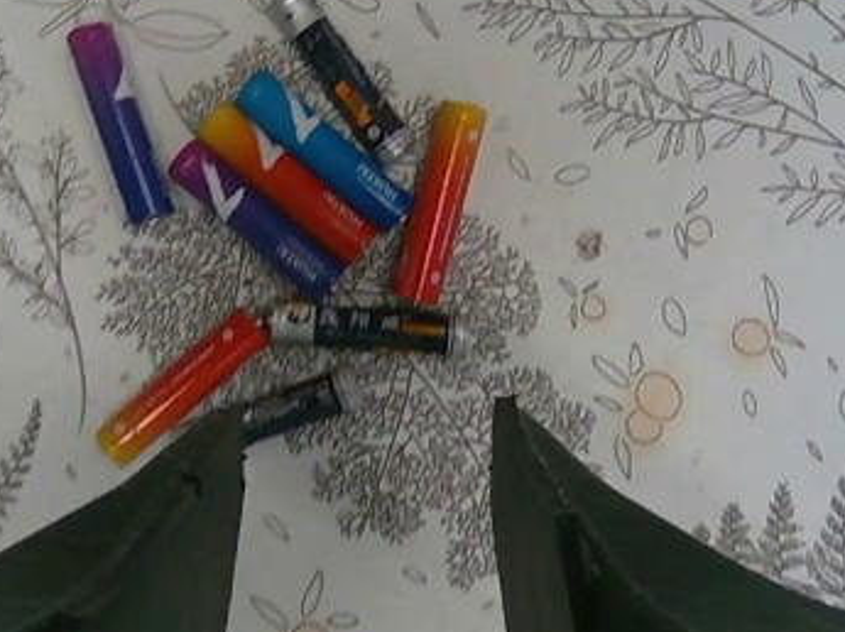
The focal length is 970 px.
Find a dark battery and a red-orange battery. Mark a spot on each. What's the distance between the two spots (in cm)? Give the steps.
Dark battery: pixel (295, 8), depth ~ 20.0 cm
Red-orange battery: pixel (459, 123), depth ~ 20.1 cm
Gap across the image ~ 4.2 cm
Depth gap = 20.1 - 20.0 = 0.1 cm
Straight-line distance = sqrt(gap across the image**2 + depth gap**2) = sqrt(4.2**2 + 0.1**2) = 4.2 cm
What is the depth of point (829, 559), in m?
0.21
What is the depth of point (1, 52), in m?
0.21
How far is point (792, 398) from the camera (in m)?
0.21
